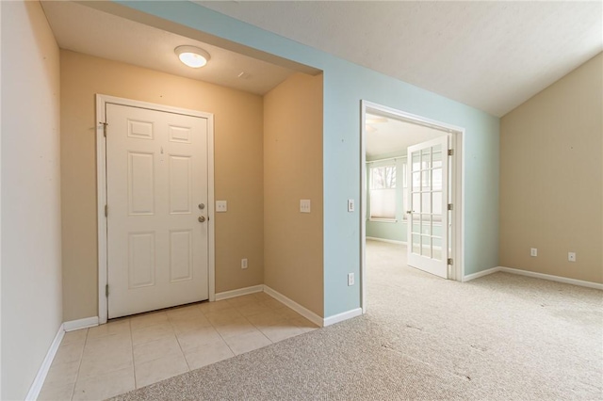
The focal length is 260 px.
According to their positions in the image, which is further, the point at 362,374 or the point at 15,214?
the point at 362,374

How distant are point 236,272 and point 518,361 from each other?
2.64 metres

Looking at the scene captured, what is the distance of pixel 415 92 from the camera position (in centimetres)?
301

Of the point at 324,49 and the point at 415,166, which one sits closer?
the point at 324,49

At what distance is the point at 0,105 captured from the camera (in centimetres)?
120

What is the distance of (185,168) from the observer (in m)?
2.82

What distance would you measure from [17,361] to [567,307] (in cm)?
446

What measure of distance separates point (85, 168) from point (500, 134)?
17.9 feet

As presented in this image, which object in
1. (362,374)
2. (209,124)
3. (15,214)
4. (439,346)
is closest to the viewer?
(15,214)

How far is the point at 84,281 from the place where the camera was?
2.34 metres

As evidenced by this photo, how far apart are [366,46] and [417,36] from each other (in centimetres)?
48

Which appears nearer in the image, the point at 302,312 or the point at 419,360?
the point at 419,360

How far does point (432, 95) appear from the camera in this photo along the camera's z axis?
3209 mm

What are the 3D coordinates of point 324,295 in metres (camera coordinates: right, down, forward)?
(0.21, 0.84, 2.33)

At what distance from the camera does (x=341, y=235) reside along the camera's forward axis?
8.06 feet

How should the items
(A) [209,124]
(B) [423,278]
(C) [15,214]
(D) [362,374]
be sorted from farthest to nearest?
1. (B) [423,278]
2. (A) [209,124]
3. (D) [362,374]
4. (C) [15,214]

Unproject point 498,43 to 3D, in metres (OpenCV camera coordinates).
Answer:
(2.04, -1.62, 2.71)

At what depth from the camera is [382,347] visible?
1993 mm

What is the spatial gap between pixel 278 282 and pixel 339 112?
1.96 metres

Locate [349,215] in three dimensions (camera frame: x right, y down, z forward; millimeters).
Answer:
(456, 140, 2510)

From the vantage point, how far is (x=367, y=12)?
208 cm

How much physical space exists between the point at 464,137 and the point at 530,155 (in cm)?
117

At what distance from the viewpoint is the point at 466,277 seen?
3654 mm
